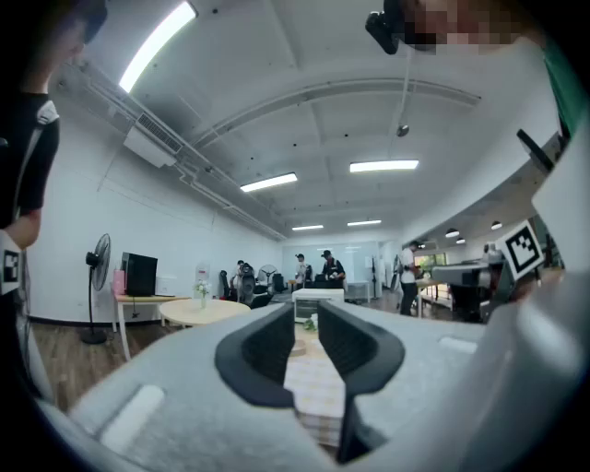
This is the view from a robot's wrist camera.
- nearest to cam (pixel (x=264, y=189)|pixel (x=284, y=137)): pixel (x=284, y=137)
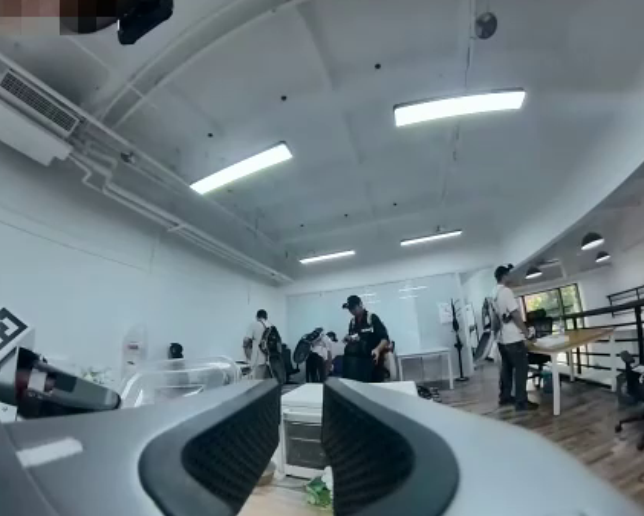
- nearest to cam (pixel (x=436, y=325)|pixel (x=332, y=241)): pixel (x=436, y=325)
